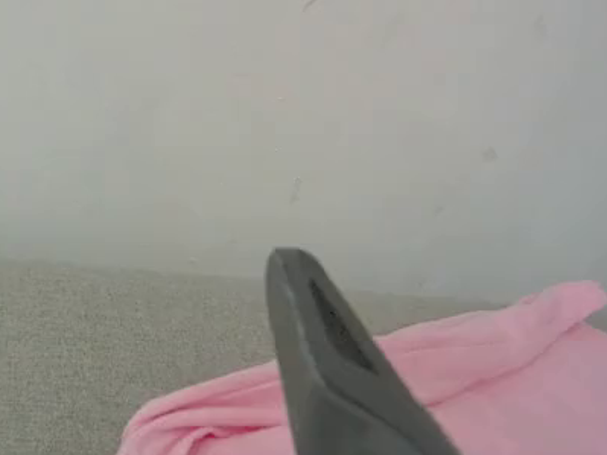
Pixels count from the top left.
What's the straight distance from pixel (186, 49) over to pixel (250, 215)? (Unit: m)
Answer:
~0.133 m
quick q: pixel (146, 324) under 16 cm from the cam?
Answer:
no
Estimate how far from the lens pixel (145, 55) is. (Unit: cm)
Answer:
~43.9 cm
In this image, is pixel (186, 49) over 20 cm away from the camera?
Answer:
yes
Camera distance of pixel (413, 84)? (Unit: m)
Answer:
~0.497 m
